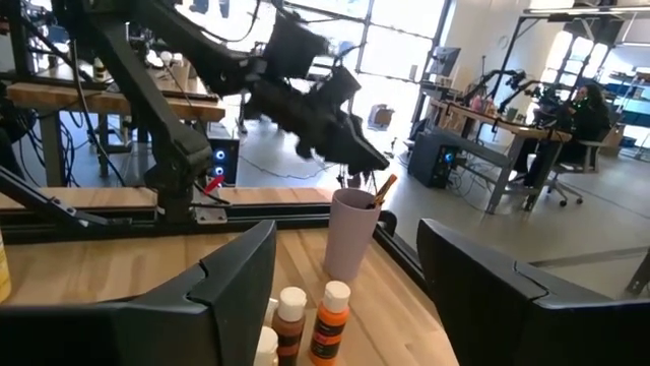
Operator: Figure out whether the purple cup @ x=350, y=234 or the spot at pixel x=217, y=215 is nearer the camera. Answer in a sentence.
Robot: Of the two, the spot at pixel x=217, y=215 and the purple cup @ x=350, y=234, the one nearest the camera is the purple cup @ x=350, y=234.
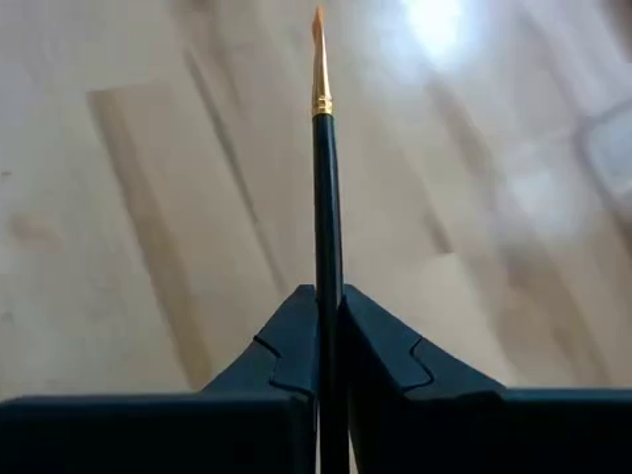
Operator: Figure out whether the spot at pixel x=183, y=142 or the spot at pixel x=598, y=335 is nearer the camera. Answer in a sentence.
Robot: Of the two, the spot at pixel x=598, y=335 and the spot at pixel x=183, y=142, the one nearest the camera is the spot at pixel x=183, y=142.
